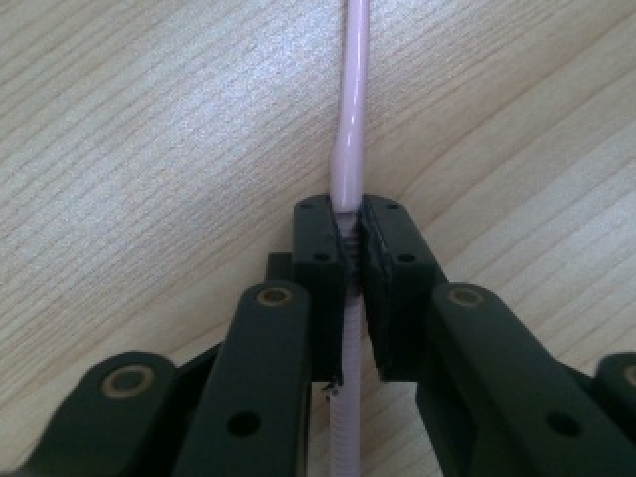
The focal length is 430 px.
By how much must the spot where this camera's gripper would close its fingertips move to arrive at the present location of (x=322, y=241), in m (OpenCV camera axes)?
(-0.004, 0.005, -0.026)

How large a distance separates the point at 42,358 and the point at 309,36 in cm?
10.7

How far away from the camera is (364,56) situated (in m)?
0.101

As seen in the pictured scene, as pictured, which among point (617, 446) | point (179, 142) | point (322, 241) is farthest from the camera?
point (179, 142)

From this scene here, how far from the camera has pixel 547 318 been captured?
117 mm

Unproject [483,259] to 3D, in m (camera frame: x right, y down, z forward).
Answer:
(0.044, 0.005, 0.113)

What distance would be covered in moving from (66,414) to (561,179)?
116 millimetres

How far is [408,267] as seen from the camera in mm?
75

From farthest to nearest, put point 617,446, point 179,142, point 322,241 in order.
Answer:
point 179,142 > point 322,241 > point 617,446

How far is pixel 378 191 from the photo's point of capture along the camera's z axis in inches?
4.15

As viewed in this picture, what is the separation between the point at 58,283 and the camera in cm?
11.0

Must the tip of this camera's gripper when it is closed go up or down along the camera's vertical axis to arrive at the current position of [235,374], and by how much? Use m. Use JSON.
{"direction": "down", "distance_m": 0.023}

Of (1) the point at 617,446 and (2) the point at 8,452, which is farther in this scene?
(2) the point at 8,452

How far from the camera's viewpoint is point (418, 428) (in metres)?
0.122

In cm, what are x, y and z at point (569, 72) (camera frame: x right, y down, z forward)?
(6.2, -4.1, 10.5)

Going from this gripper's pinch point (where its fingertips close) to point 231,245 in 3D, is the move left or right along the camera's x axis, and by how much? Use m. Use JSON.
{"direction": "left", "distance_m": 0.027}

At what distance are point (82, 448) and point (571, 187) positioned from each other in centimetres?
11.7

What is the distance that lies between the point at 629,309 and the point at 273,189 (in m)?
0.102

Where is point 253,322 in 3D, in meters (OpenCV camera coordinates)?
(-0.010, 0.013, 0.067)

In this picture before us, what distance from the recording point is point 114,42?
3.92 inches

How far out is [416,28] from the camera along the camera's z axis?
102 mm

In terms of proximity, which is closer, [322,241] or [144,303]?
[322,241]

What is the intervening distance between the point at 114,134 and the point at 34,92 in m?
0.020

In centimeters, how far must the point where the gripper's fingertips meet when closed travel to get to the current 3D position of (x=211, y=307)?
4.0

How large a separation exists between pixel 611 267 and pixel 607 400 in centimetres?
7.0

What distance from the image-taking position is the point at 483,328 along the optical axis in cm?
6.6

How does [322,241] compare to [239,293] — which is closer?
[322,241]
